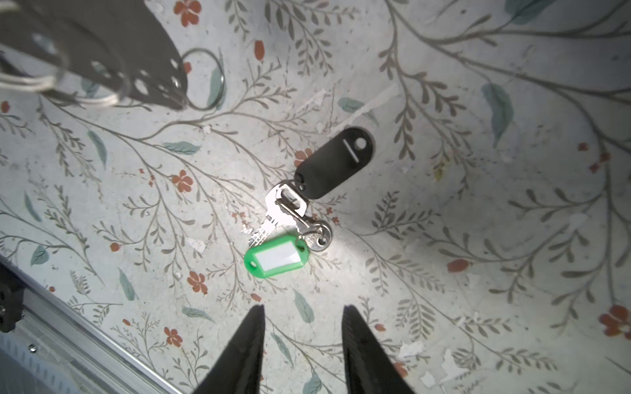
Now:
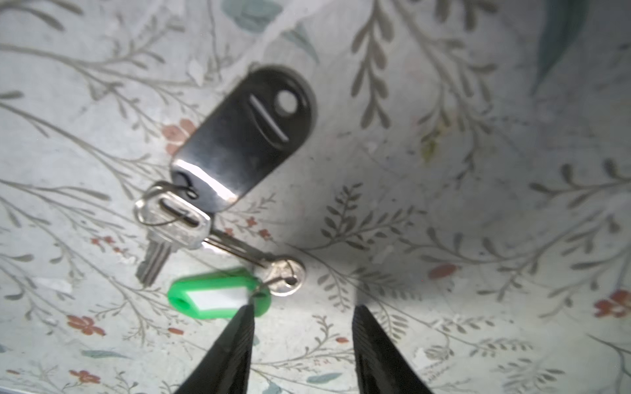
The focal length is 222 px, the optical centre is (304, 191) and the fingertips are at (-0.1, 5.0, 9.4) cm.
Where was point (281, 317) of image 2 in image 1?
[334, 294]
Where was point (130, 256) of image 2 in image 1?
[250, 228]
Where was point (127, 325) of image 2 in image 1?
[225, 286]
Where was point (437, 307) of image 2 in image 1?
[458, 302]
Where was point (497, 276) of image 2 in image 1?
[502, 276]
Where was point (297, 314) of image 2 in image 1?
[347, 293]
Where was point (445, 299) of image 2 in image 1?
[464, 294]
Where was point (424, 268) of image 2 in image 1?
[443, 261]
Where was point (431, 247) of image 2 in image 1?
[447, 242]
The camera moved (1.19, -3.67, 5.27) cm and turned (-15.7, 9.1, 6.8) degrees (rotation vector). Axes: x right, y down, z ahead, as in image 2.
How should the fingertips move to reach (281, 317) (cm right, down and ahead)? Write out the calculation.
Same point in image 1: (334, 294)
Lens distortion: small
With the camera's turn undone = (334, 294) rotated by (15.7, -9.1, -6.8) degrees = (305, 224)
Shift in y = 224 - 317 = -93 px
Pixels from centre = 224 - 191 = 33 px
Depth = (focal length * move down - pixels from centre * move ahead) / shift = (222 * (-3.67) - 33 * 5.27) / (-93) = (-814.74 - 173.91) / (-93) = -988.65 / (-93) = 10.6 cm
Right of the camera: about -1.1 cm
Down from the camera: about 5.6 cm
From the fingertips = (right, down, depth) - fingertips = (-1.1, 5.6, 10.6) - (-0.1, 5.0, 9.4) = (-1.0, 0.6, 1.2) cm
If I closed now, would that point be between the fingertips? maybe
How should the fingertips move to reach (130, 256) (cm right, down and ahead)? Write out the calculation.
Same point in image 1: (250, 228)
Lens distortion: small
With the camera's turn undone = (250, 228) rotated by (15.7, -9.1, -6.8) degrees = (213, 176)
Shift in x = 213 - 130 = 83 px
Pixels from centre = 213 - 304 = -91 px
Depth = (focal length * move right - pixels from centre * move ahead) / shift = (222 * 1.19 - (-91) * 5.27) / 83 = (264.18 - (-479.57)) / 83 = 743.75 / 83 = 9.0 cm
Right of the camera = (x - centre x) * depth / focal length = (130 - 304) * 9.0 / 222 = -7.1 cm
Down from the camera = (y - centre y) * depth / focal length = (256 - 191) * 9.0 / 222 = 2.6 cm
From the fingertips = (right, down, depth) - fingertips = (-7.1, 2.6, 9.0) - (-0.1, 5.0, 9.4) = (-7.0, -2.4, -0.4) cm
If I closed now, would that point be between the fingertips? no
